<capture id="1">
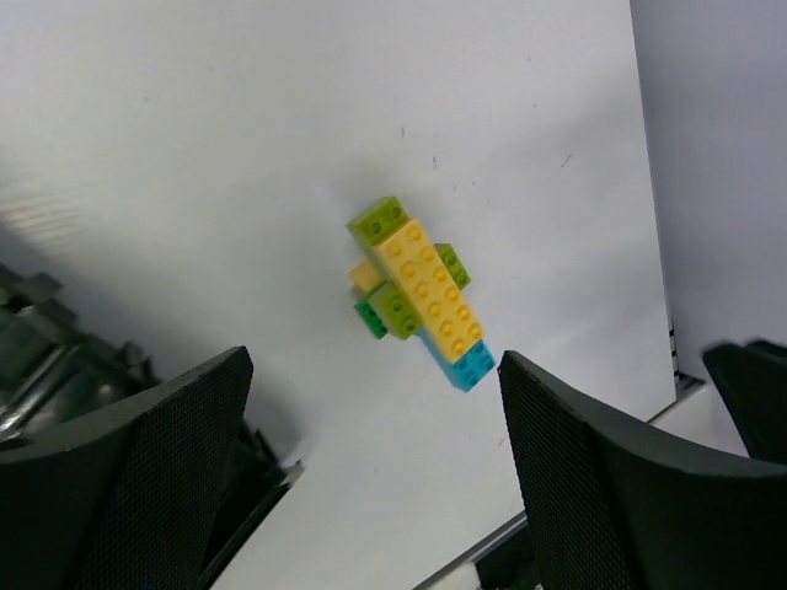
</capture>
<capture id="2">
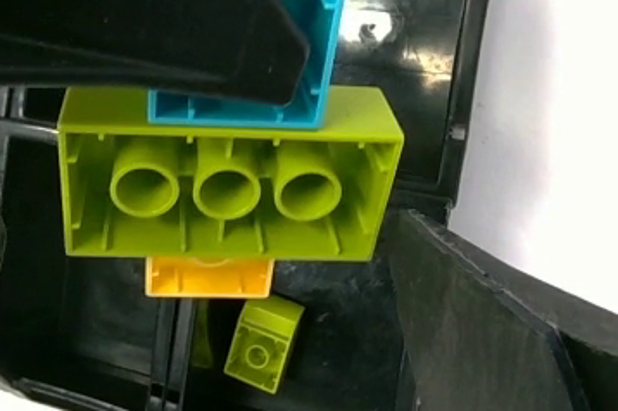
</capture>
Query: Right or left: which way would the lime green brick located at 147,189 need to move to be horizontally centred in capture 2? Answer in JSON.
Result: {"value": "right"}
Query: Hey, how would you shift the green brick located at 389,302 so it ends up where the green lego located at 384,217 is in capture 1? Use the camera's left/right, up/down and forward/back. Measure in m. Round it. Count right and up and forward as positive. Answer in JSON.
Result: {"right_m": 0.00, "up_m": 0.05, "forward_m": -0.02}
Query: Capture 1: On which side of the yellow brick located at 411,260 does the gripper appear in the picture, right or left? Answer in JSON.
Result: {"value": "left"}
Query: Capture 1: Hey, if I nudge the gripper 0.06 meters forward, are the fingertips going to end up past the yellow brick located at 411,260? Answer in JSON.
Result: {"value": false}
